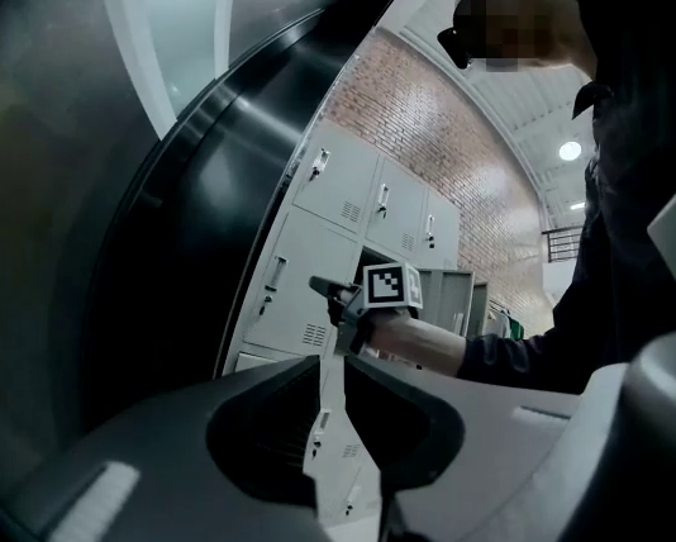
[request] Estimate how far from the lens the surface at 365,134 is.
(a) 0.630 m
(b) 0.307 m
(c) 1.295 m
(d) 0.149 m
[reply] c
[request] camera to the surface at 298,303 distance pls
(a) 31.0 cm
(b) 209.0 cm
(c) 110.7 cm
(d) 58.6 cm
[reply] d
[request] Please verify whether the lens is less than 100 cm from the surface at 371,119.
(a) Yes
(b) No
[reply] b
